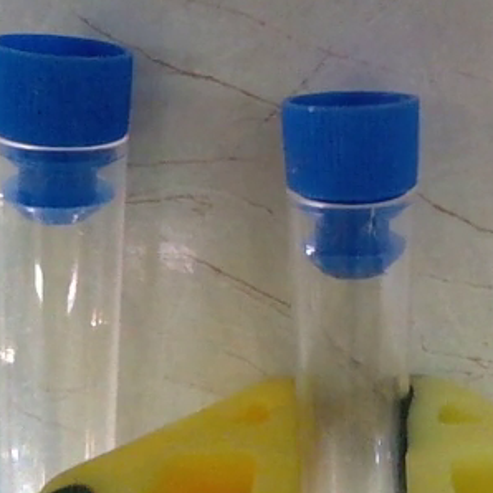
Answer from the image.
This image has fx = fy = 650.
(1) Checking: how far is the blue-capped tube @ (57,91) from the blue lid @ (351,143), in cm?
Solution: ~3 centimeters
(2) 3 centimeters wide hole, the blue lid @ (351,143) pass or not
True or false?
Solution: true
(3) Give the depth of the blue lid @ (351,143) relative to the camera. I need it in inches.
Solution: ~3 inches
